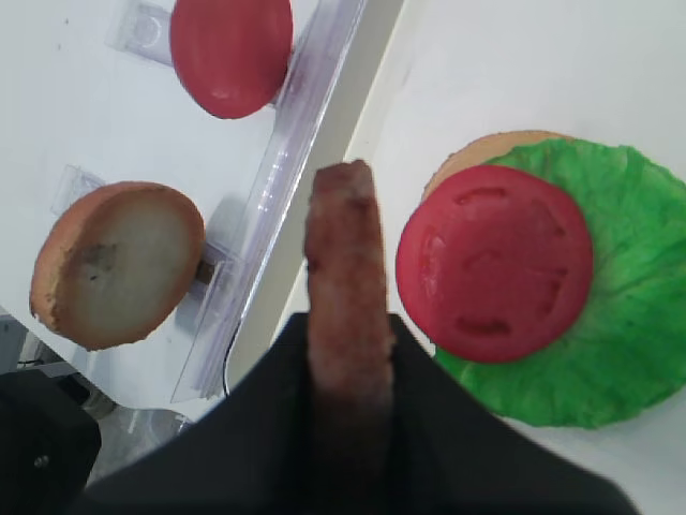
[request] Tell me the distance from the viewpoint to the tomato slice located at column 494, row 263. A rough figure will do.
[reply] 0.22 metres
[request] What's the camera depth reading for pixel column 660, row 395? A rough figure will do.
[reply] 0.20 metres
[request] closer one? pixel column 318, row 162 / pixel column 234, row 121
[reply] pixel column 318, row 162
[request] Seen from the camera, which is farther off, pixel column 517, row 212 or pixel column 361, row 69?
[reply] pixel column 361, row 69
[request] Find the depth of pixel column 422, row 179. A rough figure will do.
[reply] 0.27 metres
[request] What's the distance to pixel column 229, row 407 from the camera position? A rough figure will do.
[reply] 0.08 metres
